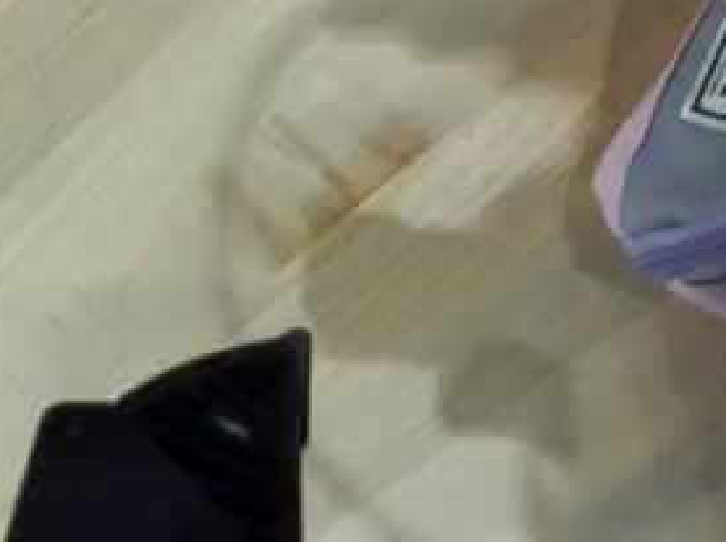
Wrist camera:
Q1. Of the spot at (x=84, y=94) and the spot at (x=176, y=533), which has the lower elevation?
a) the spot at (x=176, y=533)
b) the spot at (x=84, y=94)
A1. b

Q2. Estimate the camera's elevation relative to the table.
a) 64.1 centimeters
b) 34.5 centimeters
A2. b

